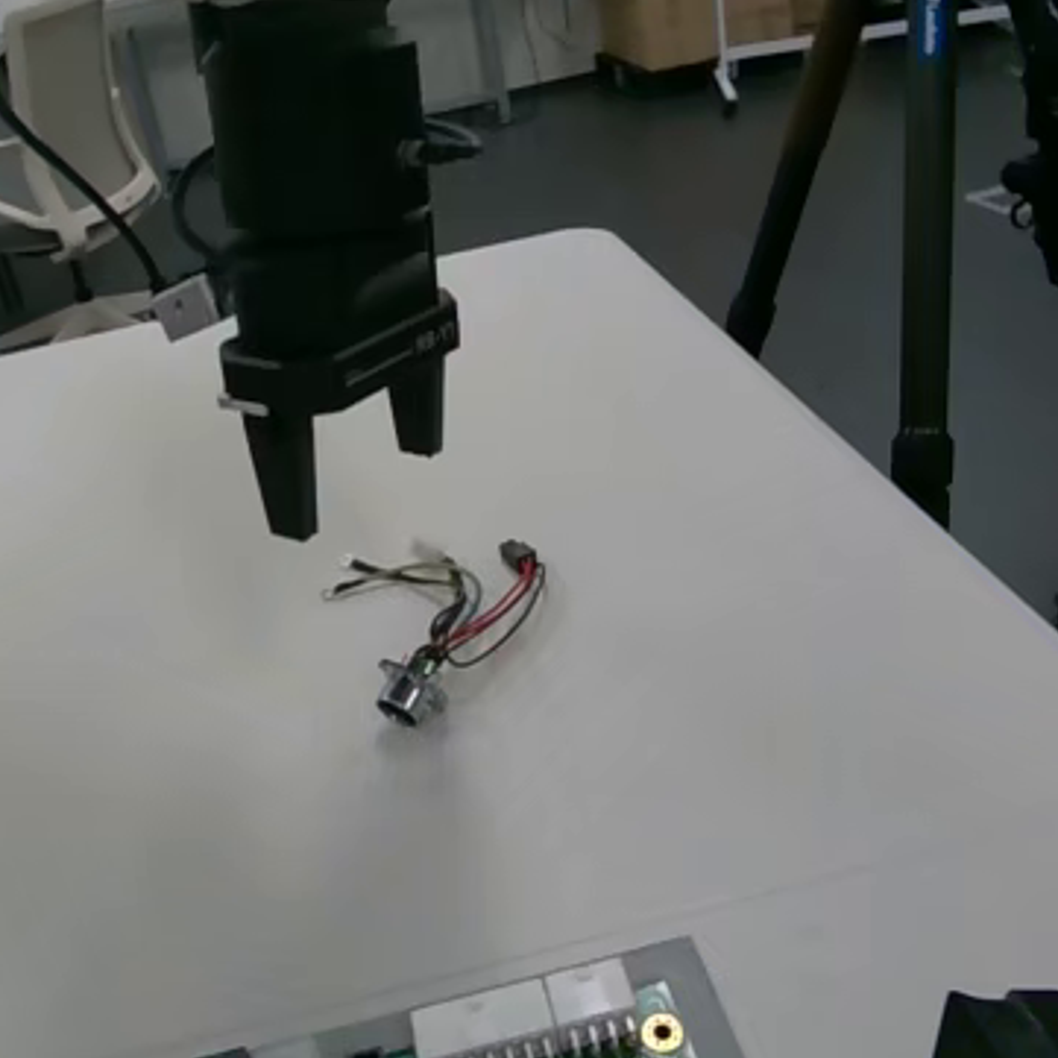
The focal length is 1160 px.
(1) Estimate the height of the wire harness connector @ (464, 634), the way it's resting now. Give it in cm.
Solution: about 2.2 cm
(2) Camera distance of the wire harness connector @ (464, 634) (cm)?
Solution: about 63.1 cm
